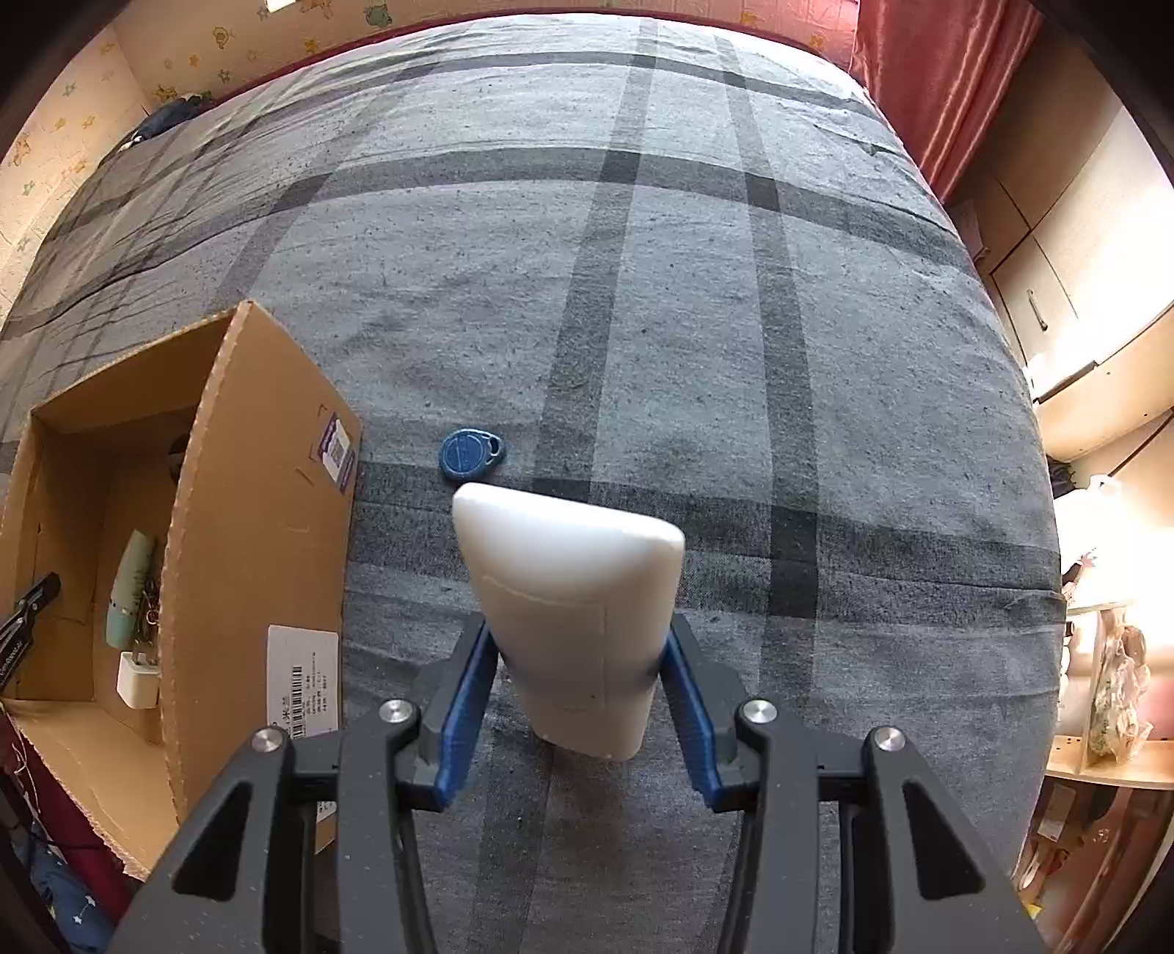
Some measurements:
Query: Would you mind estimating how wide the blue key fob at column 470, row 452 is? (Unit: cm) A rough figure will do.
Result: 3 centimeters
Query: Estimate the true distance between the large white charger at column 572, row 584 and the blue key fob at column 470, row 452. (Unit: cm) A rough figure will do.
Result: 15 centimeters
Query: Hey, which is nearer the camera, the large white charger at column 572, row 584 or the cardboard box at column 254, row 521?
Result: the large white charger
